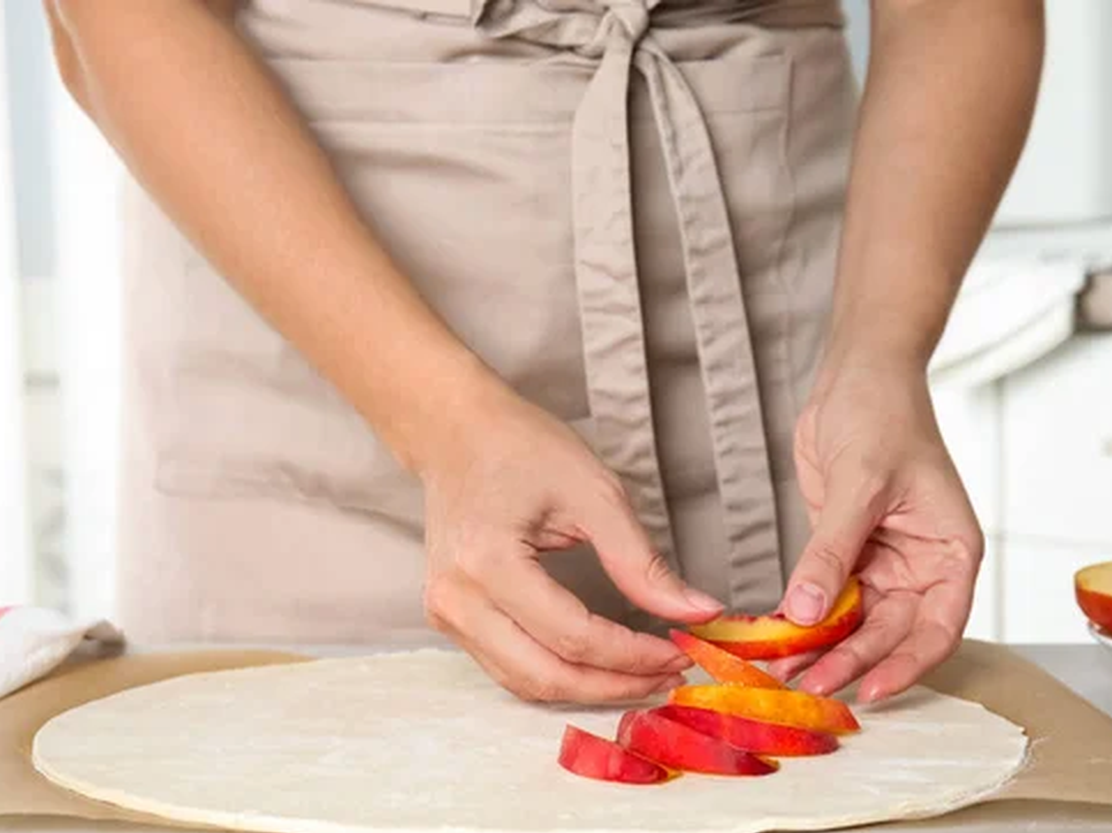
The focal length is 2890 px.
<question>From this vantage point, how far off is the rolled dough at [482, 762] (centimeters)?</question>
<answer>Somewhere near 102.1 centimeters.</answer>
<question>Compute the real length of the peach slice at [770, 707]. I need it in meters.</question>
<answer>around 0.069 meters</answer>
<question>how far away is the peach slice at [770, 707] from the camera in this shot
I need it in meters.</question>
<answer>Maybe 1.037 meters.</answer>
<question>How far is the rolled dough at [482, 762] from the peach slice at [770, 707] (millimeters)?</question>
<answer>About 105 millimeters, straight-line.</answer>
